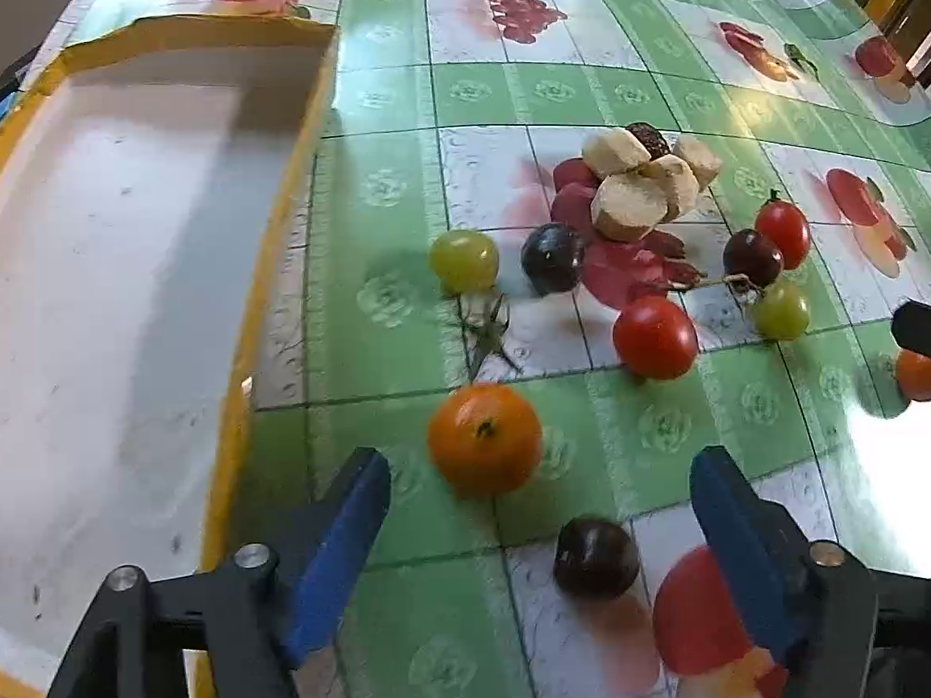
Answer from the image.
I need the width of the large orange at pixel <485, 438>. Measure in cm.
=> 3.5 centimeters
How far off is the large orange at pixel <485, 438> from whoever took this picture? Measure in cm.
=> 13.9 centimeters
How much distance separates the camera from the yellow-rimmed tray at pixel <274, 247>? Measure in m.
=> 0.145 meters
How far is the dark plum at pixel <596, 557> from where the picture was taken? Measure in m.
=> 0.137 meters
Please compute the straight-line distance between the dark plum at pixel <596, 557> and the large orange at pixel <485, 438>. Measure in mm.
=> 50 millimeters
